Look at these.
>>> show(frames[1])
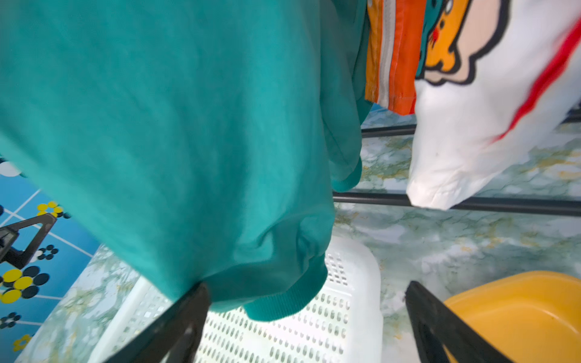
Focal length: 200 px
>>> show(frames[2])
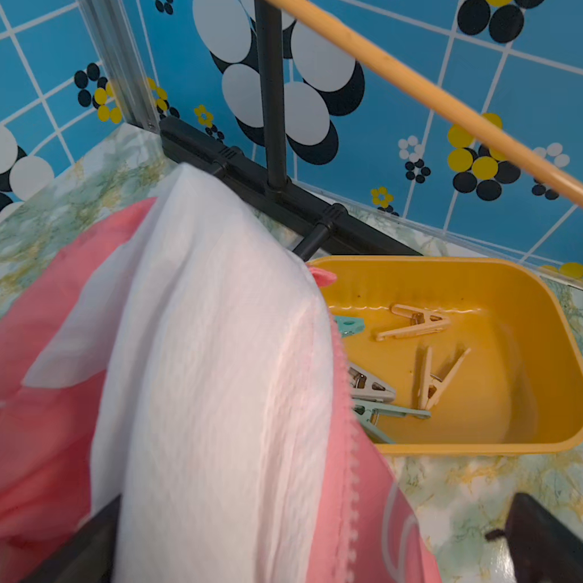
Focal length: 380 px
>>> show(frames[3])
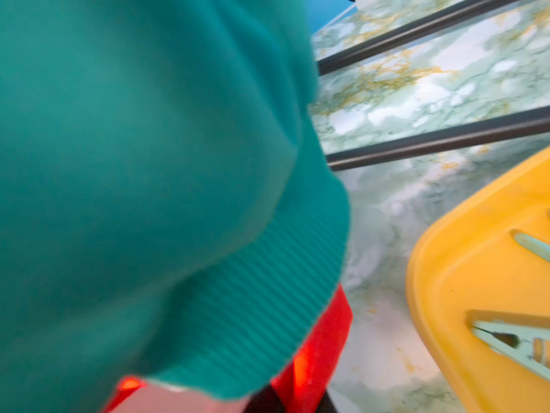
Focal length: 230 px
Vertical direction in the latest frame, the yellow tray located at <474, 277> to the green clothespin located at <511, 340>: down.
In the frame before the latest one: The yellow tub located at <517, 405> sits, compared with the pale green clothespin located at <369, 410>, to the right in the photo.
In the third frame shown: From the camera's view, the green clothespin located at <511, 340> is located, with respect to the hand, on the right.
